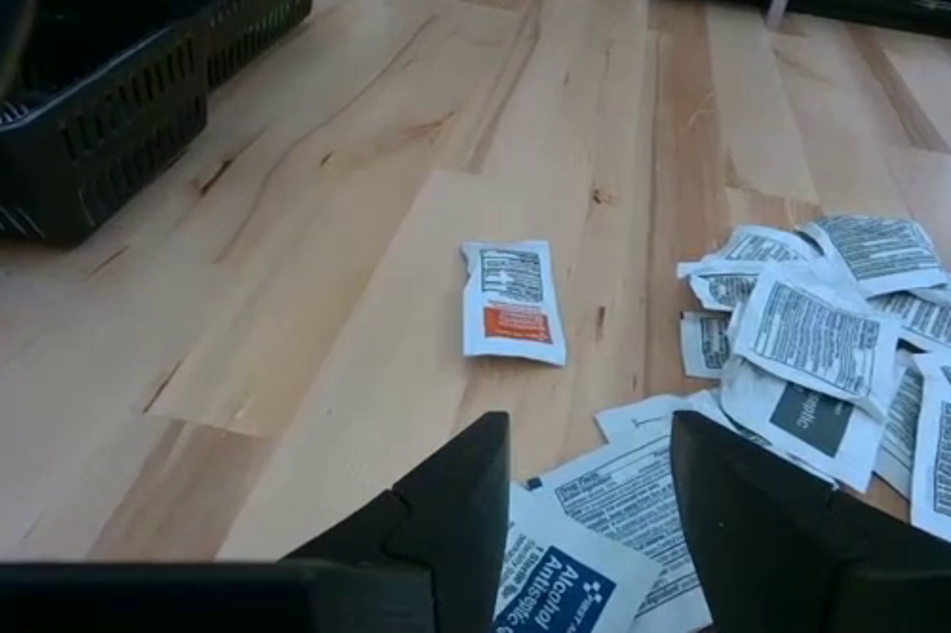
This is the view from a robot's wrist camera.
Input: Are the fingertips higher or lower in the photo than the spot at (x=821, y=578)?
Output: higher
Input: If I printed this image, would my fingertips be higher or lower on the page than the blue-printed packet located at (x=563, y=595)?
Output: higher
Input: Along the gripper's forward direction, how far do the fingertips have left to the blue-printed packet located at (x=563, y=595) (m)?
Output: 0.014
